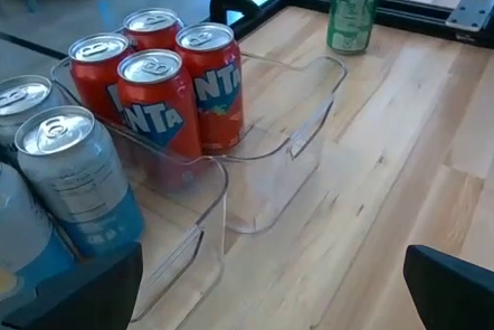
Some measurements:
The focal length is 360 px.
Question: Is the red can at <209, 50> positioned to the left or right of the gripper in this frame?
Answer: Left, I think.

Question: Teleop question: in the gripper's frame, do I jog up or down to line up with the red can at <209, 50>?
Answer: Move up.

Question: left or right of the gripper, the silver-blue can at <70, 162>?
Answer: Left, that's it.

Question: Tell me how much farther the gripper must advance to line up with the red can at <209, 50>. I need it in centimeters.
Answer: 25.5 cm forward.

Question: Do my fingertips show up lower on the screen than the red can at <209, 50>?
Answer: Yes.

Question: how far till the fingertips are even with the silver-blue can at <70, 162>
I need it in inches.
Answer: Approximately 5.7 in.

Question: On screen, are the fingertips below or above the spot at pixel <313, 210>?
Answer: The fingertips appear below the spot at pixel <313, 210> in the picture.

